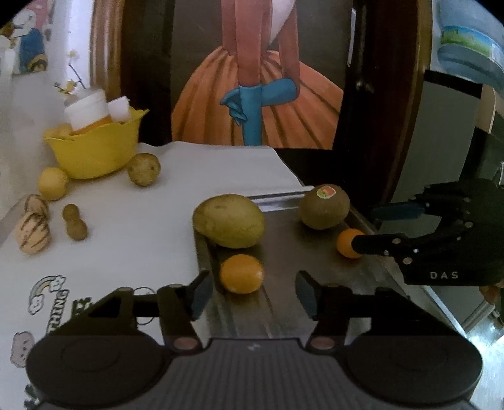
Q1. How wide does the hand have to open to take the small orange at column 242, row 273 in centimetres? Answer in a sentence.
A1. In reality, the small orange at column 242, row 273 is 3.5 cm wide.

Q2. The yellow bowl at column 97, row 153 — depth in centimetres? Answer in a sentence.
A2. In camera coordinates, the yellow bowl at column 97, row 153 has a depth of 30.7 cm.

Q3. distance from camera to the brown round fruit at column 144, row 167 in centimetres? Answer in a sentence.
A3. The range from the camera to the brown round fruit at column 144, row 167 is 31.3 cm.

